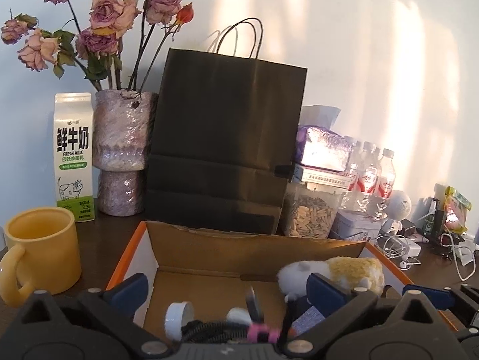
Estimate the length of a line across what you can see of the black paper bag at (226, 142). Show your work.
Physical size ≈ 25.0 cm
Opposite edges: (153, 130), (293, 153)
Apparent size = √((293 - 153)² + (153 - 130)²) = 142 px
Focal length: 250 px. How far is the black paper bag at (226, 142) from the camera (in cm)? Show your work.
Distance = focal length · physical size / apparent size = 250 · 25.0 / 142 = 44.0 cm
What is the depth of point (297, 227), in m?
0.48
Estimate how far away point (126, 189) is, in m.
0.45
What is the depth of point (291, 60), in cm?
46.4
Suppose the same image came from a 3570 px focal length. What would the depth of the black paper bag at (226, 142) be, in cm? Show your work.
Distance = focal length · physical size / apparent size = 3570 · 25.0 / 142 = 628.5 cm
